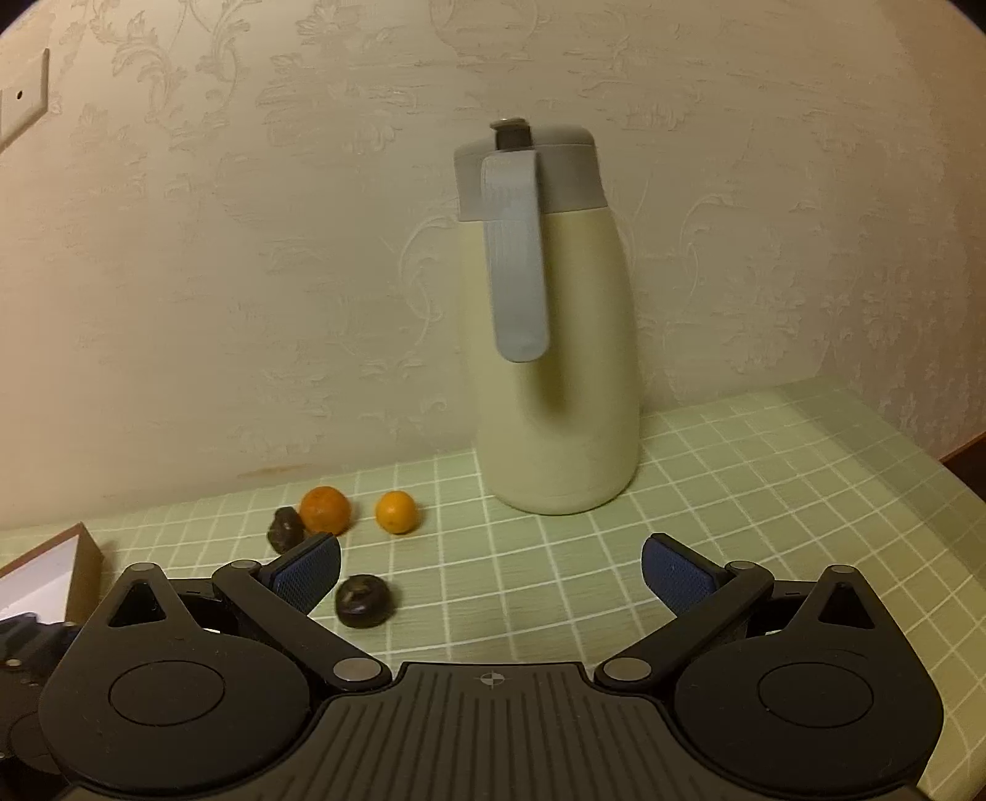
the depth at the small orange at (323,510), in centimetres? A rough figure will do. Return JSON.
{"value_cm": 35}
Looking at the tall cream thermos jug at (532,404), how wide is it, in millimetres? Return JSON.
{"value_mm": 116}
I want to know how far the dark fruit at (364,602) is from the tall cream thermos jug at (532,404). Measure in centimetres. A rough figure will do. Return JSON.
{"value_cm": 17}
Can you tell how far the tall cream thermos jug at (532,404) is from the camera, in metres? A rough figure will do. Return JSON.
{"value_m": 0.30}
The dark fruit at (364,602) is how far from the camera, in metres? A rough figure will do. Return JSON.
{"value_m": 0.27}
